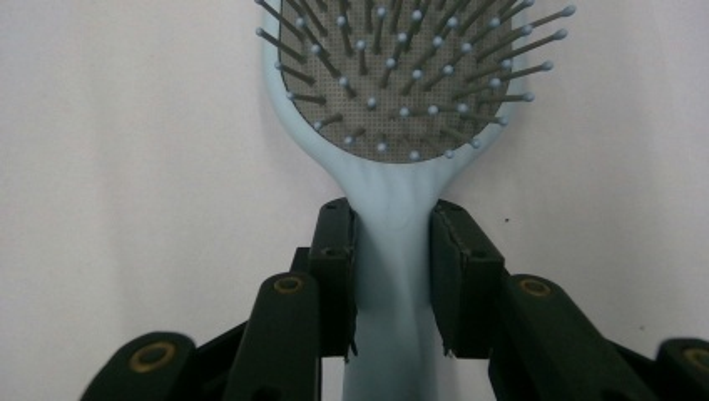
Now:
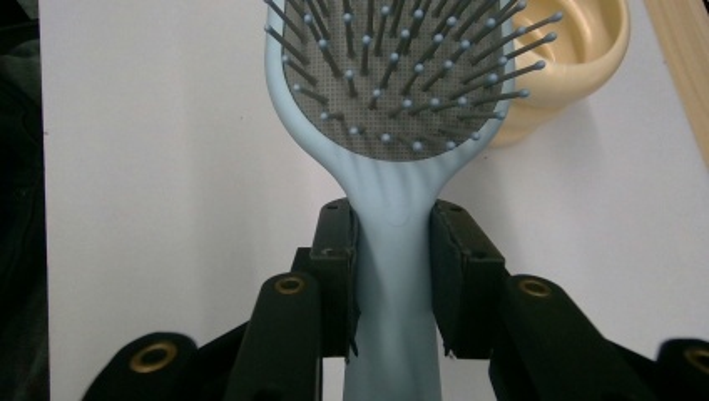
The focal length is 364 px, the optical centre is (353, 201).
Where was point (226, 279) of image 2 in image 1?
[121, 180]
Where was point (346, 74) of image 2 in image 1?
moved
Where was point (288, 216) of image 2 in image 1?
[242, 45]
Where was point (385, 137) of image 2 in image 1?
moved
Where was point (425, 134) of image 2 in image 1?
moved
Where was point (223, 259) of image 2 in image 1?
[113, 140]
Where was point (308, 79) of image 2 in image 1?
moved
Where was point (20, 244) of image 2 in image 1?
out of view
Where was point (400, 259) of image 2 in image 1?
moved
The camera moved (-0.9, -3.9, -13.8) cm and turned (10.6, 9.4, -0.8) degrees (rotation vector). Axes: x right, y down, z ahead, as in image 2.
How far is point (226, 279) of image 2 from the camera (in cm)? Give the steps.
Same point in image 1: (121, 180)
Lens distortion: small
With the camera's turn undone = (121, 180) rotated by (-10.6, -9.4, 0.8) degrees = (24, 245)
Parallax in x = 24 − 226 = -202 px
Pixels from centre = 24 − 353 = -329 px
Depth = (focal length × move right − pixels from centre × move ahead) ÷ parallax = (364 × (-0.9) − (-329) × (-13.8)) ÷ (-202) = (-327.6 − 4540.2) ÷ (-202) = -4867.8 ÷ (-202) = 24.1 cm
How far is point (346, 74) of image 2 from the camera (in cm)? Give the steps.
Same point in image 1: it moved, so can't triangulate
Depth by eye ≈ 8.8 cm
